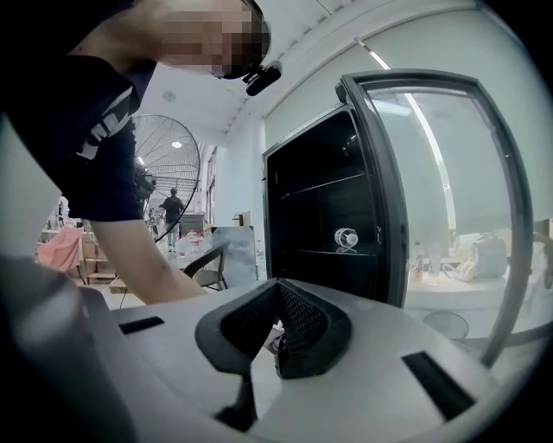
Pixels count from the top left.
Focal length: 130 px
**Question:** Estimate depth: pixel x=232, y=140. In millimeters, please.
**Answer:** It's about 2533 mm away.

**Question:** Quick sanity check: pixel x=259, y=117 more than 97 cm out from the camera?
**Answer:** Yes.

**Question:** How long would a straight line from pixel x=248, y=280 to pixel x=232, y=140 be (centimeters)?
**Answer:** Close to 277.5 cm.

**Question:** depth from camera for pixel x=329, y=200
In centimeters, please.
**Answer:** Maybe 60.2 cm.

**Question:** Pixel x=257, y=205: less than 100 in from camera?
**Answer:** Yes.

